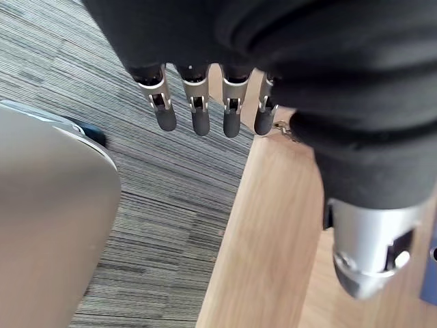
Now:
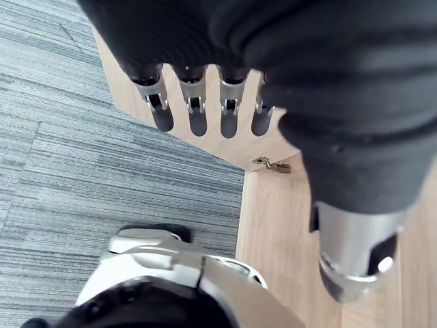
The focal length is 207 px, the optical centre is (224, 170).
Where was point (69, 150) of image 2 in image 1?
[90, 77]
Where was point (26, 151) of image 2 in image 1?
[46, 67]
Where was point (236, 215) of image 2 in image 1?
[239, 176]
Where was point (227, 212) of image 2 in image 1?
[231, 171]
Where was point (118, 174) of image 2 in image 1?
[136, 112]
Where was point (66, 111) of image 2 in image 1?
[92, 34]
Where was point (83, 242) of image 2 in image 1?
hidden
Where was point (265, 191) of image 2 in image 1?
[271, 158]
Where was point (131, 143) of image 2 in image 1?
hidden
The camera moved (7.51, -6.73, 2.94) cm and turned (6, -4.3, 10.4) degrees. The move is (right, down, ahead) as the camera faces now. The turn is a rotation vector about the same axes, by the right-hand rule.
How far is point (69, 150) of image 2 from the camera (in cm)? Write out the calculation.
In image 1: (90, 77)
Lens distortion: small
With the camera's turn undone = (90, 77) rotated by (-6, 4.3, -10.4) degrees = (104, 127)
Disparity in x = 104 - 69 = 35 px
Pixels from centre = 104 - 224 = -120 px
Depth = (focal length * move right - pixels from centre * move ahead) / disparity = (207 * 7.51 - (-120) * 2.94) / 35 = (1554.57 - (-352.8)) / 35 = 1907.37 / 35 = 54.5 cm
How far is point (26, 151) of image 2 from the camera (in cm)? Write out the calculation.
In image 1: (46, 67)
Lens distortion: small
With the camera's turn undone = (46, 67) rotated by (-6, 4.3, -10.4) degrees = (65, 127)
Disparity in x = 65 - 26 = 39 px
Pixels from centre = 65 - 224 = -159 px
Depth = (focal length * move right - pixels from centre * move ahead) / disparity = (207 * 7.51 - (-159) * 2.94) / 39 = (1554.57 - (-467.46)) / 39 = 2022.03 / 39 = 51.8 cm
